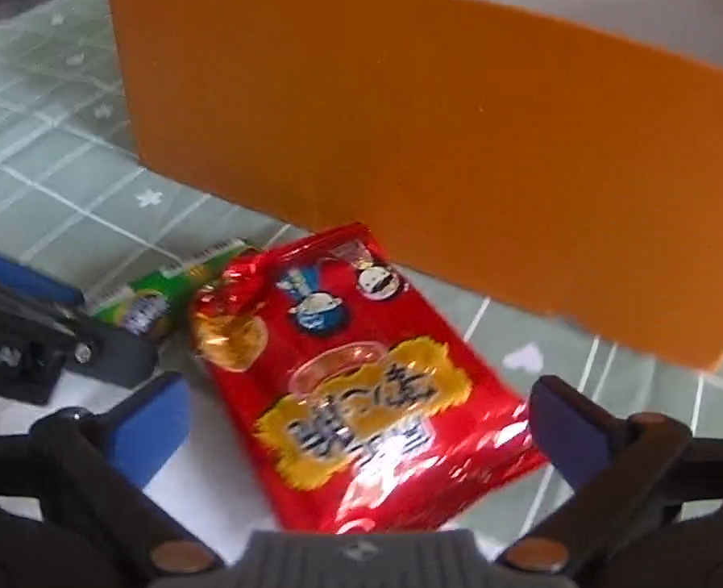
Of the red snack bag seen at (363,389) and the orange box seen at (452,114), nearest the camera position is the red snack bag.
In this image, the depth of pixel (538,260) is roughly 21.7 centimeters.
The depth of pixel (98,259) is 25.1 centimeters.
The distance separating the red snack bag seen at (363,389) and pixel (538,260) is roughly 10.8 centimeters.
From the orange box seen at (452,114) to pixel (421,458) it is 11.6 centimeters.
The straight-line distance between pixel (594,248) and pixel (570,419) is 10.9 centimeters.
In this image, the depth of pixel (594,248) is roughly 20.1 centimeters.
